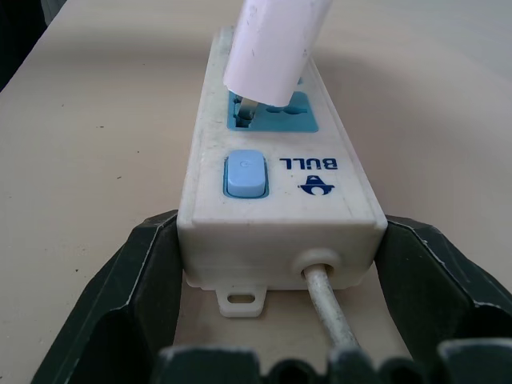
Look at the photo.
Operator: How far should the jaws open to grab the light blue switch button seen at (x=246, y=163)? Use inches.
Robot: roughly 0.4 inches
